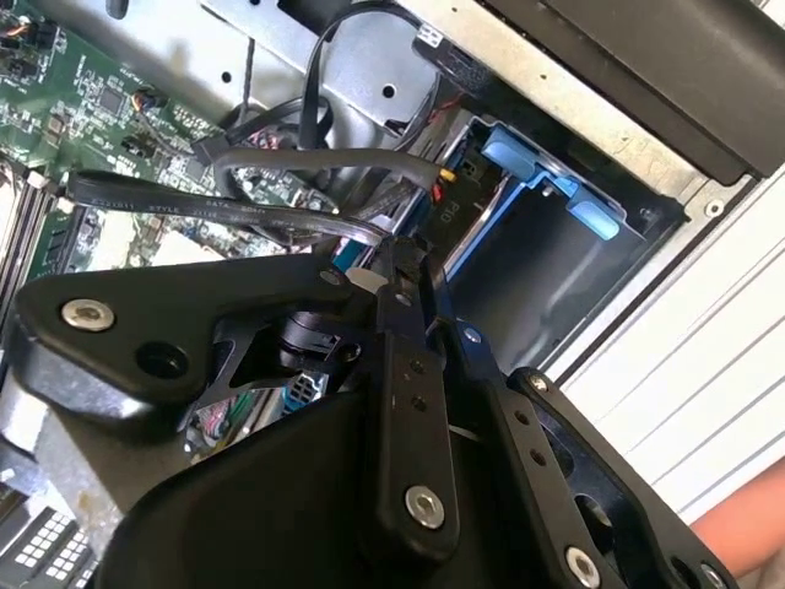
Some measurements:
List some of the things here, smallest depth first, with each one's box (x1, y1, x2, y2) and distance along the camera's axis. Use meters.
1. black plastic panel: [483, 0, 785, 185]; 0.122 m
2. black plastic panel: [450, 193, 678, 373]; 0.214 m
3. green circuit board: [0, 0, 329, 279]; 0.281 m

